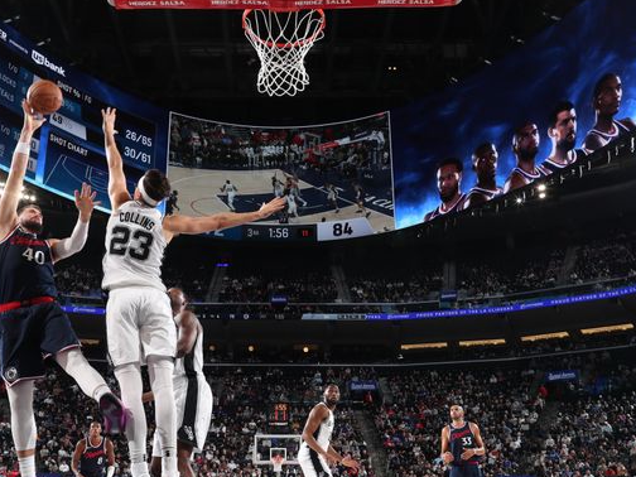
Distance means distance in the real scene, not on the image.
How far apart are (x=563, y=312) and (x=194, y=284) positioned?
16117mm

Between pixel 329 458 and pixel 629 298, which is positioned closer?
pixel 329 458

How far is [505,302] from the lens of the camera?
99.8 ft

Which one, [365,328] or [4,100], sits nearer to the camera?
[4,100]

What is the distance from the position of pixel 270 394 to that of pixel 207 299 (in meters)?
5.66

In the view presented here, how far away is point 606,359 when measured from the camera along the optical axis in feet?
96.3

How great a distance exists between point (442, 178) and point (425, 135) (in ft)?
6.52

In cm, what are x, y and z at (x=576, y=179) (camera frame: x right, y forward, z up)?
(1094, 3181, 249)

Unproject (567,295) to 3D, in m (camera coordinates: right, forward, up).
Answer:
(9.66, 29.07, -2.23)

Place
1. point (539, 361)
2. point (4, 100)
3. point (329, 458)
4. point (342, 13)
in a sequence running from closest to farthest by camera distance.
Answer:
point (329, 458), point (4, 100), point (342, 13), point (539, 361)

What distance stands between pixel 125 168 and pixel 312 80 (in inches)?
369

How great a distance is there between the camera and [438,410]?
28.4 metres

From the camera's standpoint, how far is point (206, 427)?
686cm

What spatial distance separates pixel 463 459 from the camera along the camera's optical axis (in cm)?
1121

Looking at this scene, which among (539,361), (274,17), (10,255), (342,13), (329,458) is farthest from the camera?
(539,361)

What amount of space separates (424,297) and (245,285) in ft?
26.5

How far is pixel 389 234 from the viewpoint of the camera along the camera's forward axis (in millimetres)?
29532

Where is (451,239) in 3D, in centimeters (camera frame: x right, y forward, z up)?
(628, 3516, -3)

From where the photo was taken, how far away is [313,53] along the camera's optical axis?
28744 millimetres

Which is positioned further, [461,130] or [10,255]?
[461,130]

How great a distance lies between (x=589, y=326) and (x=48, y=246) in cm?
2833

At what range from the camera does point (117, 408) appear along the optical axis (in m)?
4.67

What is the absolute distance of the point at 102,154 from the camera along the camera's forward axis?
25.0 m
